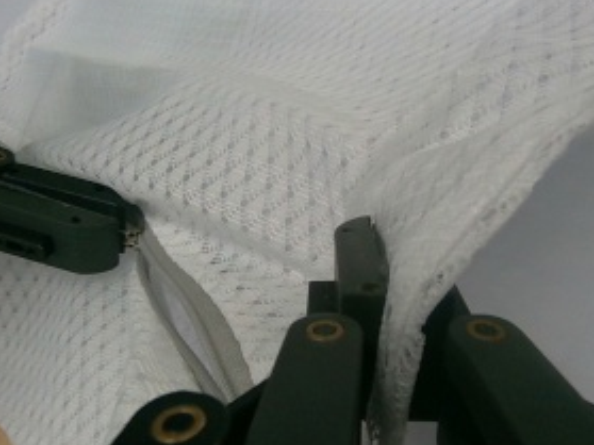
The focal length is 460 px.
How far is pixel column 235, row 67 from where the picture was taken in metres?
It's about 0.207 m away.
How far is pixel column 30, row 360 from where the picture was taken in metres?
It's about 0.191 m away.
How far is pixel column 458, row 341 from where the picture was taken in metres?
It's about 0.066 m away.
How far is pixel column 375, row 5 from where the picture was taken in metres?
It's about 0.184 m away.
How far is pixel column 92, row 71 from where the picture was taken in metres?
It's about 0.253 m away.
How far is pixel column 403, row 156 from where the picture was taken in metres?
It's about 0.119 m away.
